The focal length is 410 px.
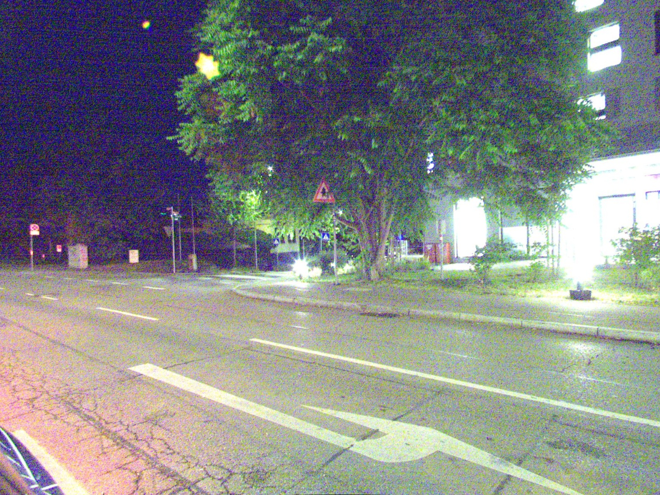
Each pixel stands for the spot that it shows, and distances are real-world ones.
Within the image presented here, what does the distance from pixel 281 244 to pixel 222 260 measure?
863 centimetres

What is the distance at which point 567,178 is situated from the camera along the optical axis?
11.2 m

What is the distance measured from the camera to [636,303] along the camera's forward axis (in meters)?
7.71

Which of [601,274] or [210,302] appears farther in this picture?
[601,274]

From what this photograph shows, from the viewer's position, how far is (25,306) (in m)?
11.2

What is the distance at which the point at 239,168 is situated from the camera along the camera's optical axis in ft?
39.2

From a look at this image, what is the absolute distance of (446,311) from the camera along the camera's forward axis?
7.91 m

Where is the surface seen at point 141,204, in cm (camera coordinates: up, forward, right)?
(312, 3105, -1397)

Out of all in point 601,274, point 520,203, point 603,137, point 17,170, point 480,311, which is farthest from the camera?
point 17,170

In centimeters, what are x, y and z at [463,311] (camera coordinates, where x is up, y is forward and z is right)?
(-119, 782, 257)

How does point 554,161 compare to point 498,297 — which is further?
point 554,161

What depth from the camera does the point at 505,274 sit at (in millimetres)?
14305

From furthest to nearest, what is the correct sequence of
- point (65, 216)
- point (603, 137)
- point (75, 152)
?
point (75, 152)
point (65, 216)
point (603, 137)

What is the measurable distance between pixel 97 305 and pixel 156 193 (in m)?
22.4

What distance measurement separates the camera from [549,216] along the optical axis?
415 inches

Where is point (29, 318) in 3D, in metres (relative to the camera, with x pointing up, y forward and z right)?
(-1.49, 9.17, -6.52)

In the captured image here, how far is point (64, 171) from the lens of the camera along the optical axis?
3231cm

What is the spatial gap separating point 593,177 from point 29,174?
148 feet

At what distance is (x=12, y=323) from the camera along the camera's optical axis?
8553 millimetres

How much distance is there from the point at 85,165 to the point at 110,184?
127 inches

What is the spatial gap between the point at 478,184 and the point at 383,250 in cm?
337

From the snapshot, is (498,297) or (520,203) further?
(520,203)

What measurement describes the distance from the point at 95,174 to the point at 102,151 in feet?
5.47
